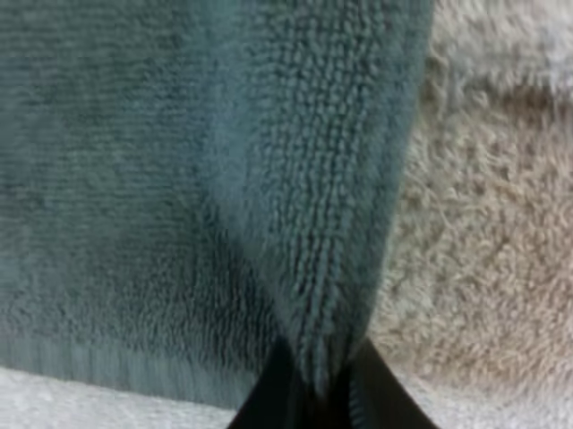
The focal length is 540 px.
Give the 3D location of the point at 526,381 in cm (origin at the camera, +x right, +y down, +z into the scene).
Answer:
(6.6, 4.5, 15.6)

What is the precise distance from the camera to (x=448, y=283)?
14.6 cm

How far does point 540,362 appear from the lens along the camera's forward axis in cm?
15.3

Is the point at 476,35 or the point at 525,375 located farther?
the point at 525,375

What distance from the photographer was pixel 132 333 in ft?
0.490

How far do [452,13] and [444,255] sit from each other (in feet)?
0.194

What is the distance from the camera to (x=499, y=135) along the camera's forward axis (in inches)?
5.03

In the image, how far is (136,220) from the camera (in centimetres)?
13.8

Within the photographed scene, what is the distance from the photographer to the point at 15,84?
129 mm

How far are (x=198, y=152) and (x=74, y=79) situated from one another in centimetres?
3.3

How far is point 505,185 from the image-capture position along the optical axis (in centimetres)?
13.3

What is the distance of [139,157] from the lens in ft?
0.434

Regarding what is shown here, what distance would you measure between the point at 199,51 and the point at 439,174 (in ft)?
0.210

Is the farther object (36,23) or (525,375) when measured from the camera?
(525,375)

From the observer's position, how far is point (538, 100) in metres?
0.123

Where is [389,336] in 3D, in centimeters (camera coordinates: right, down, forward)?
(2.8, 3.2, 15.6)

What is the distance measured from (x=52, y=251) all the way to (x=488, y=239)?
11.3 centimetres

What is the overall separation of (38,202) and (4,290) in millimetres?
29

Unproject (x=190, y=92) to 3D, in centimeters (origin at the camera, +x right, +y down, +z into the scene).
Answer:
(-2.4, -3.0, 12.6)

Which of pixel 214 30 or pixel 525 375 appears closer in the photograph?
pixel 214 30
